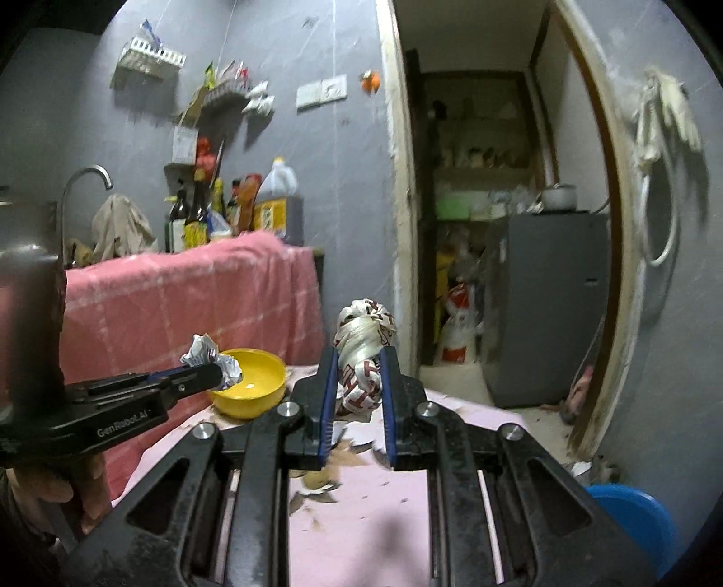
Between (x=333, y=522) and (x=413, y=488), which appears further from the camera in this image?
(x=413, y=488)

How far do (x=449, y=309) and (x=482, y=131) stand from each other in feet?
4.252

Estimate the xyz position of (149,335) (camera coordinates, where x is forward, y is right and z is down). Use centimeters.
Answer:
(29.3, -27.8, 6.4)

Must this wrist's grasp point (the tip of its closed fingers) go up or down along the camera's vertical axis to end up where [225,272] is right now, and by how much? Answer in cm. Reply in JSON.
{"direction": "up", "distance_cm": 6.1}

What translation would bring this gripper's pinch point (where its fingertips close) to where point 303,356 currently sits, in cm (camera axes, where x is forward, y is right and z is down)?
(52.8, -13.1, 13.2)

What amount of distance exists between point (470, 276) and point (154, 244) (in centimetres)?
156.4

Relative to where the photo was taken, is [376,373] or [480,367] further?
[480,367]

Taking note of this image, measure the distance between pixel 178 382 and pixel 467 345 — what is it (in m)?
1.630

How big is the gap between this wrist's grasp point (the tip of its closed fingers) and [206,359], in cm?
11.2

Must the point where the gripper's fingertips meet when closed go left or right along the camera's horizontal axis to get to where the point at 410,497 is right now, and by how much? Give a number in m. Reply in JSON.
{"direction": "right", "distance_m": 0.053}

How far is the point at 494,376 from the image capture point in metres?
1.103

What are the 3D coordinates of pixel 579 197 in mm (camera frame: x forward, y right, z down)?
(1039, 1163, -470)

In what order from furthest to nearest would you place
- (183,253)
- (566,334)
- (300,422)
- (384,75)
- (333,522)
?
(566,334), (384,75), (183,253), (333,522), (300,422)

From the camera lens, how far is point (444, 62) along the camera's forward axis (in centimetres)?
153.2

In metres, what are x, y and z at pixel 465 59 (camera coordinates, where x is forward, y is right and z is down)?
(1.458, 0.833, -1.737)

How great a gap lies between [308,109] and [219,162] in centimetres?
40.6

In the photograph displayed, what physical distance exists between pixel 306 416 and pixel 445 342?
1626 millimetres

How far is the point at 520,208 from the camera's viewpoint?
1596 mm

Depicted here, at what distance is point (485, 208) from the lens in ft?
5.778

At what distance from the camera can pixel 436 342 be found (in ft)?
5.303

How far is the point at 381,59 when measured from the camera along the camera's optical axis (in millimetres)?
625

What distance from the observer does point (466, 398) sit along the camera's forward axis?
1201 millimetres

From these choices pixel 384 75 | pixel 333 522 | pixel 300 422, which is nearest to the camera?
pixel 300 422

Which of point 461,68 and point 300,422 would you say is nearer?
point 300,422

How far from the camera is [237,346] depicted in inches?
18.17

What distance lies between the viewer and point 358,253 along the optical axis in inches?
29.63

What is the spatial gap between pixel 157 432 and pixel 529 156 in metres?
2.246
